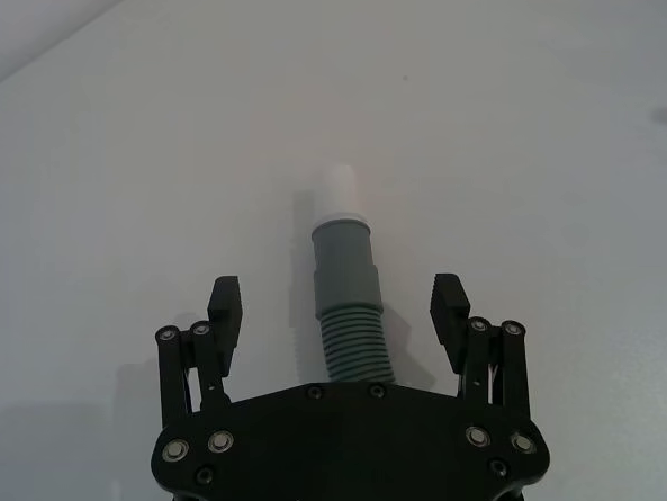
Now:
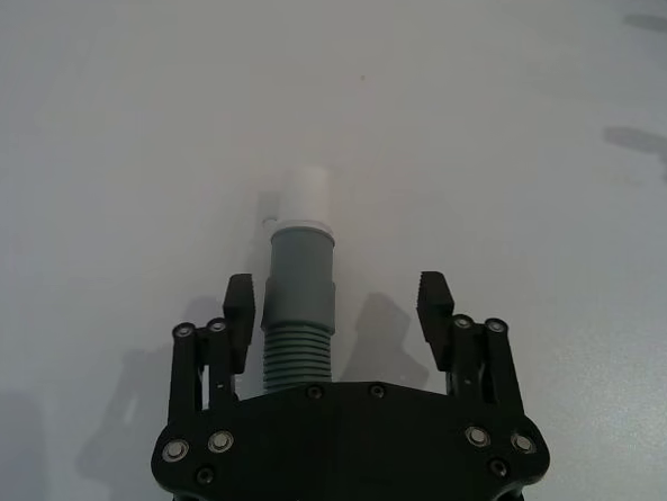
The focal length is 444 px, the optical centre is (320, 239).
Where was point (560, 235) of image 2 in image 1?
[603, 219]
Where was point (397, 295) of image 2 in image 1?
hidden
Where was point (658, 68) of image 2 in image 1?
out of view
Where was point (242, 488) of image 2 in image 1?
on the gripper
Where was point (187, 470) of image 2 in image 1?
on the gripper
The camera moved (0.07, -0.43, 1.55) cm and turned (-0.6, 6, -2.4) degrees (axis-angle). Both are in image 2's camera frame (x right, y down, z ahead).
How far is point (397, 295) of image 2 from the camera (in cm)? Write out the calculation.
In image 1: hidden, so can't triangulate
Depth ≈ 17.3 cm
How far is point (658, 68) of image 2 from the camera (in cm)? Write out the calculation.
In image 1: out of view, so can't triangulate
Depth ≈ 24.5 cm
